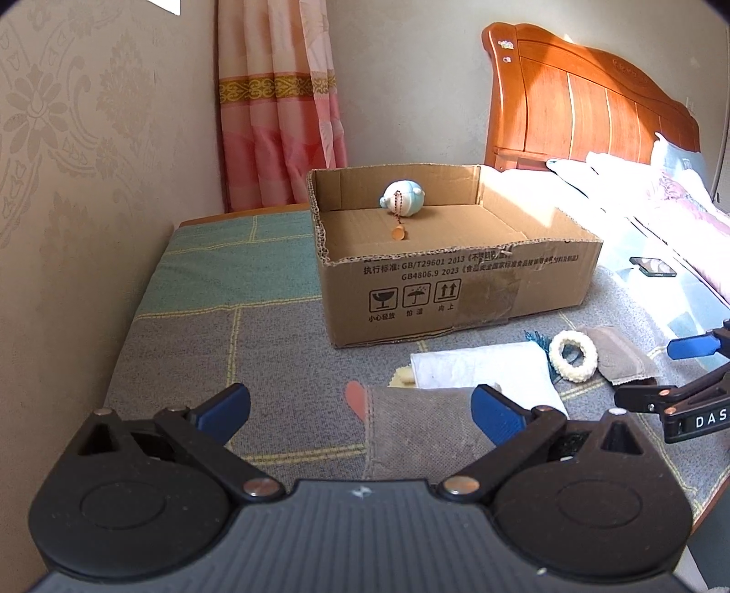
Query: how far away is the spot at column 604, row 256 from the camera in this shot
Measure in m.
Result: It's about 0.671 metres away.
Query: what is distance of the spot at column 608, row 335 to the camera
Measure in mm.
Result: It's 236 millimetres away.
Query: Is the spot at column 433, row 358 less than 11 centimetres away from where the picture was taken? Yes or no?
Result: No
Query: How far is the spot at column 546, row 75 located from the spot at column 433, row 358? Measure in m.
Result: Close to 1.359 metres.
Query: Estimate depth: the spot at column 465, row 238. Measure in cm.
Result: I'd say 37.3 centimetres.
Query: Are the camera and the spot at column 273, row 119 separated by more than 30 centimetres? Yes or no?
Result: Yes
